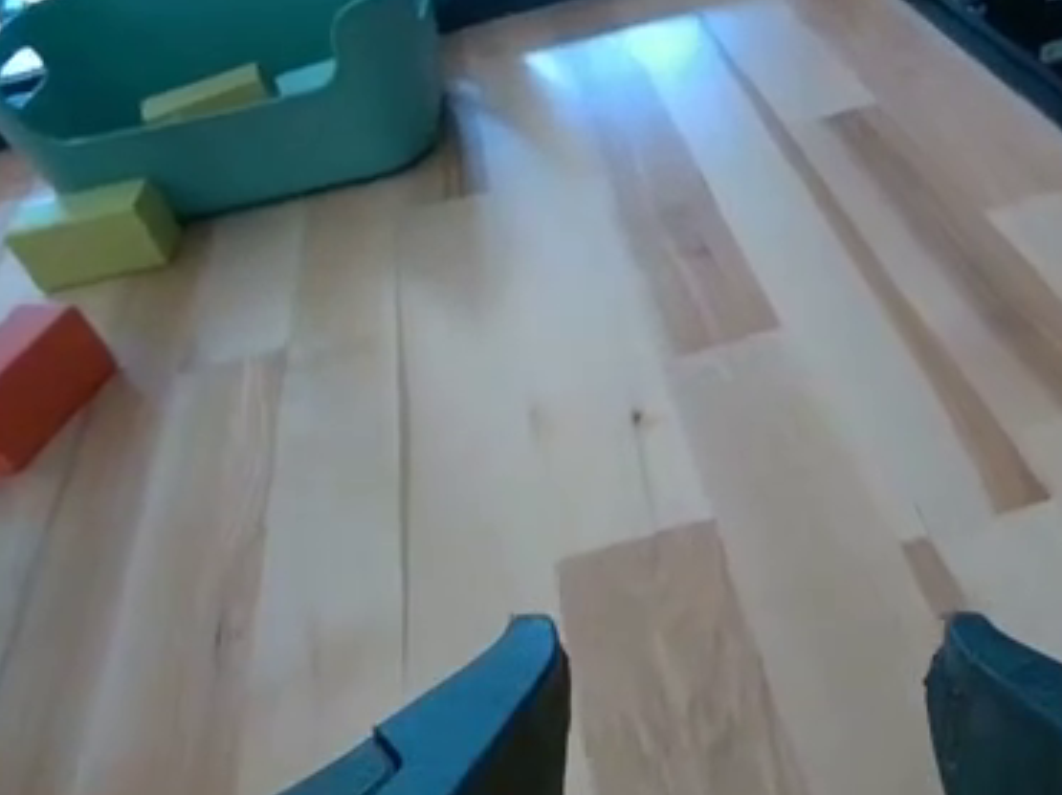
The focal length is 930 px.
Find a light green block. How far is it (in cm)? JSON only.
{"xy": [99, 233], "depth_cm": 40.7}
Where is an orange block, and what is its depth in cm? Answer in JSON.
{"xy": [10, 391], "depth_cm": 33.1}
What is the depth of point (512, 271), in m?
0.37
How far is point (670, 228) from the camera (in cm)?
37.5
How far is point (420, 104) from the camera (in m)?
0.43
